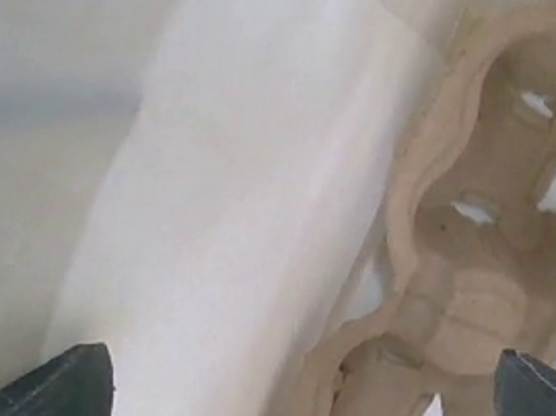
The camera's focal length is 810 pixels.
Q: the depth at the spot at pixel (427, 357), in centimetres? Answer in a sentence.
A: The range from the camera to the spot at pixel (427, 357) is 26.9 centimetres.
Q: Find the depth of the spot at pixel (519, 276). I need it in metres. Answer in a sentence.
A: Looking through the camera, the spot at pixel (519, 276) is about 0.261 metres away.
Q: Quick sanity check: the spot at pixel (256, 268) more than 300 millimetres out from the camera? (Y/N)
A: N.
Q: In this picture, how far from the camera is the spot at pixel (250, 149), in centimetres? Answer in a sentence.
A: The z-distance from the camera to the spot at pixel (250, 149) is 17.9 centimetres.
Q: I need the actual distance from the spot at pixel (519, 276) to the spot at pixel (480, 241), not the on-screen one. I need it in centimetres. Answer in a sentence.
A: The distance from the spot at pixel (519, 276) to the spot at pixel (480, 241) is 1.7 centimetres.
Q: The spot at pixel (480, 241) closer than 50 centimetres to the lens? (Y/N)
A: Y.
